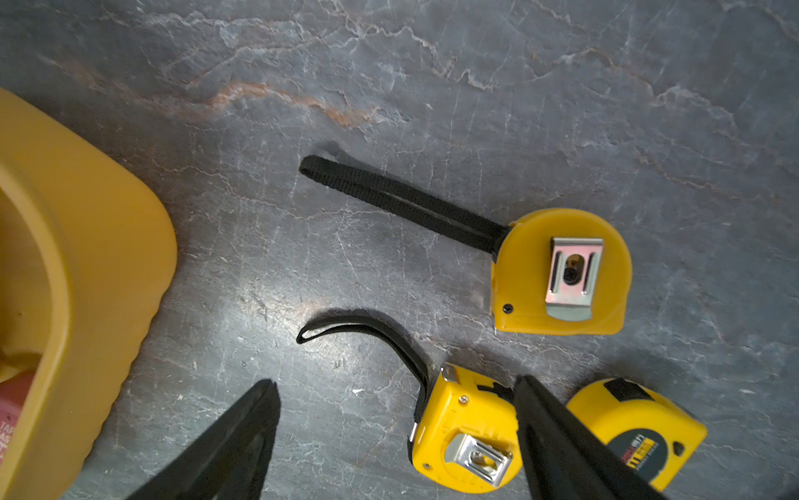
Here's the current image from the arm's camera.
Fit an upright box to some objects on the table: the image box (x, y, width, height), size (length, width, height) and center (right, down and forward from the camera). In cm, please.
1. yellow tape measure: [300, 156, 332, 179]; [15.5, 5.6, 3.3]; [2.6, 0.0, 13.7] cm

